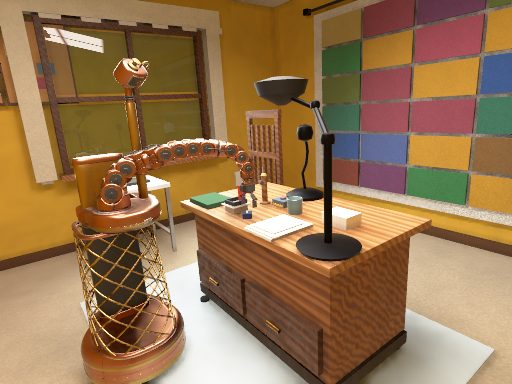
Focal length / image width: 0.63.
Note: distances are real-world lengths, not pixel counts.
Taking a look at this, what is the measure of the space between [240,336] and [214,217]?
766 millimetres

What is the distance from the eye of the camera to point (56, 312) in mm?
2434

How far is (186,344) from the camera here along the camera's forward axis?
199.9 cm

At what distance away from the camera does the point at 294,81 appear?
1.456 meters

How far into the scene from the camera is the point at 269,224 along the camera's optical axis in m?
1.670

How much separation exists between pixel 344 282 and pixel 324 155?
558mm

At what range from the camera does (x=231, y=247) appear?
6.524 feet

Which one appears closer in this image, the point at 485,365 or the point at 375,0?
the point at 485,365

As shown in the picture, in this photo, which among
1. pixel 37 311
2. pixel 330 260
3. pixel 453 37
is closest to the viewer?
pixel 330 260

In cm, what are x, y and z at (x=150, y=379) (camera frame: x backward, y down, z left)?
(-171.6, 97.7, 55.0)

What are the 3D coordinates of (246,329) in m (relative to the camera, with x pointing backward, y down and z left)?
(-2.018, 0.843, 0.058)

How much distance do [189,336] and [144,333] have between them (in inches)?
13.68

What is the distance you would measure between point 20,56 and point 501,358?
4.175 meters

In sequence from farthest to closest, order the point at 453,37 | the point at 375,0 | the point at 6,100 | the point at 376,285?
the point at 375,0
the point at 6,100
the point at 453,37
the point at 376,285

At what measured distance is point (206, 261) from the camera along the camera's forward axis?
2240mm

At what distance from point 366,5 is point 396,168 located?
1733 millimetres

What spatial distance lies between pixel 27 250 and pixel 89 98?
5.447 ft

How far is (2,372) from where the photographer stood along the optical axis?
6.169 feet

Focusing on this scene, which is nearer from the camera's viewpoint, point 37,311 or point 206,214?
point 206,214

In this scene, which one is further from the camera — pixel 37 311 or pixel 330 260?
pixel 37 311

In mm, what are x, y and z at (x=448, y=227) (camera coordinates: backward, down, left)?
(-3268, 352, -1910)

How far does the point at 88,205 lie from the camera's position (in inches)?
69.70

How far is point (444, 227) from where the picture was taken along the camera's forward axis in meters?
3.300
